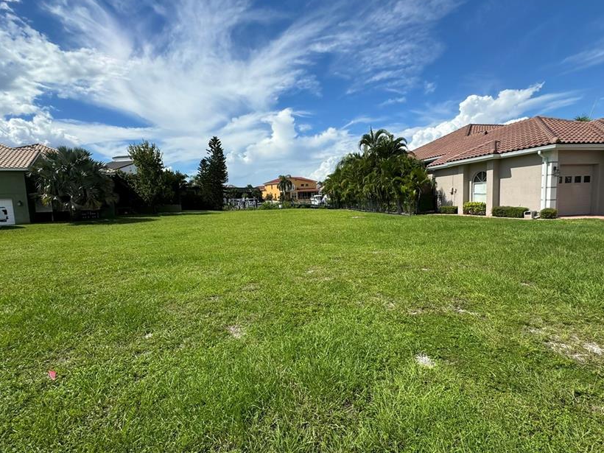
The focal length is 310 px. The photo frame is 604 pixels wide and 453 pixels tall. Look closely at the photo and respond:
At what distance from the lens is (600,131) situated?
52.8ft

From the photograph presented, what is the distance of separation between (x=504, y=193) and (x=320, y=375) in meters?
19.1

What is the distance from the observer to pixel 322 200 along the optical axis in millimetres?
52577

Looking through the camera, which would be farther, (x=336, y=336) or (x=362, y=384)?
(x=336, y=336)

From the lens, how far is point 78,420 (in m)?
2.24

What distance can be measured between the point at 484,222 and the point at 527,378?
1147 centimetres

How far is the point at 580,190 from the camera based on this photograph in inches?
617

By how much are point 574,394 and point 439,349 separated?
991 millimetres

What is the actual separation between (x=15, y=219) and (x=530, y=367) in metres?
28.7

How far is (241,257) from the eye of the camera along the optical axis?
7.60 m

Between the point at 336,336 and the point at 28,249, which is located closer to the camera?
the point at 336,336

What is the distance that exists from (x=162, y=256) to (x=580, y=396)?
26.2 feet

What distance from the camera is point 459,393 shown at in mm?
2336

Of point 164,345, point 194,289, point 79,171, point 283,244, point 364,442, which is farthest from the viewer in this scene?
point 79,171

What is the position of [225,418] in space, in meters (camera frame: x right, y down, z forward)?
(-0.54, 1.34, 2.18)

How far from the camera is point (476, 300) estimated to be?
4.17m

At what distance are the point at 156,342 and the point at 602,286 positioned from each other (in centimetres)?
599

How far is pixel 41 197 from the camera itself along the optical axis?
2087cm

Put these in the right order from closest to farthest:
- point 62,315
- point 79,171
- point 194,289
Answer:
point 62,315
point 194,289
point 79,171

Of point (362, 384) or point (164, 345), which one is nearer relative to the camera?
point (362, 384)

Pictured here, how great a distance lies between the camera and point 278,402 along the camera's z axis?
2.33m

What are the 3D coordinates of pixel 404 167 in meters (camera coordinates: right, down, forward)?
(7.06, -4.04, 21.59)

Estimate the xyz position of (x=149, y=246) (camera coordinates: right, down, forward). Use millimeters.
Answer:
(-4691, 627, 9733)
